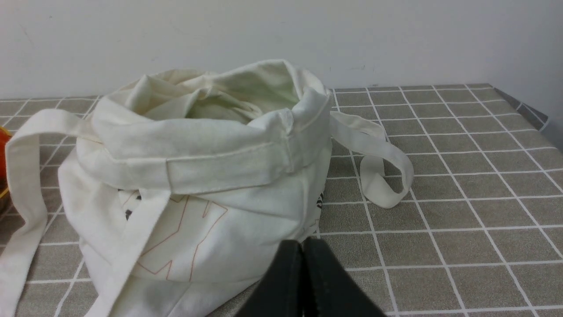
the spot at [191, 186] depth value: 244 millimeters.
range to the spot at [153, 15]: 511 millimeters.
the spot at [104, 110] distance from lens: 277 millimeters.
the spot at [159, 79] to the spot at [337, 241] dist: 213 millimeters.
